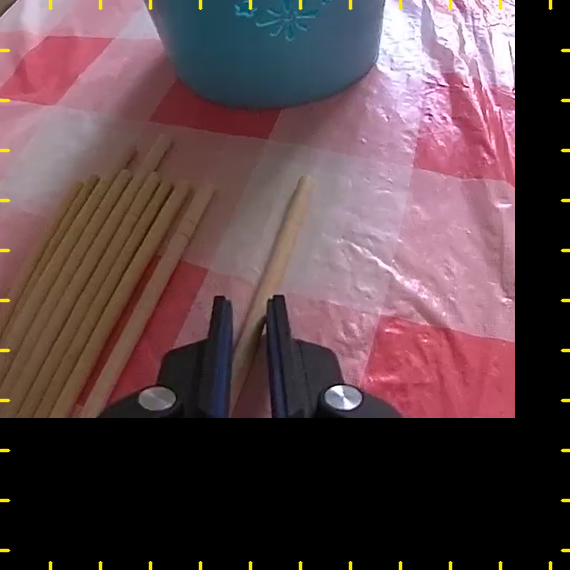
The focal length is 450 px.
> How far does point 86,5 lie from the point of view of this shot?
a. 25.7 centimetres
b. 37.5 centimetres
a.
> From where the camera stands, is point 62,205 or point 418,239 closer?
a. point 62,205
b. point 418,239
b.
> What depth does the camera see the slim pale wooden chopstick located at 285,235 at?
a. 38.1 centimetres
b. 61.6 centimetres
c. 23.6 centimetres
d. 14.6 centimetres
d.
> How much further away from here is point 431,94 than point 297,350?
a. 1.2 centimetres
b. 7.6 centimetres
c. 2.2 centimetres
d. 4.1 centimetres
b.
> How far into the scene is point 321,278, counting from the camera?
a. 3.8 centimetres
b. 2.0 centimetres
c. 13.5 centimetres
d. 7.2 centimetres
c.
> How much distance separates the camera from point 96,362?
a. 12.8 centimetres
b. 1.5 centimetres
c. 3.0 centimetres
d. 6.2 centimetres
a.
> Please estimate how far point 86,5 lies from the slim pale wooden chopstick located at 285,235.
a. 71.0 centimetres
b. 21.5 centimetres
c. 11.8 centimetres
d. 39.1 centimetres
b.
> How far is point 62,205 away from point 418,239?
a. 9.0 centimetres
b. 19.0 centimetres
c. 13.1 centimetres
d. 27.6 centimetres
c.
